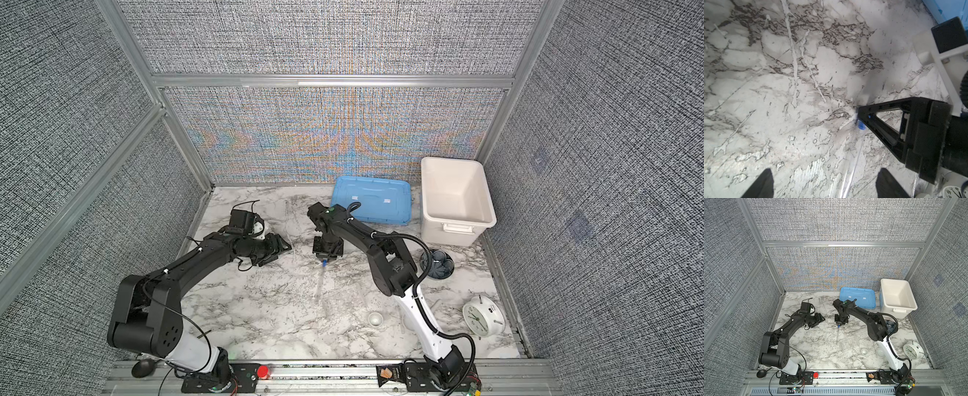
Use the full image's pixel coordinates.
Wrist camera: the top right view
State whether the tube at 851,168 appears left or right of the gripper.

right

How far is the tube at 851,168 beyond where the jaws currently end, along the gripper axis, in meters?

0.108

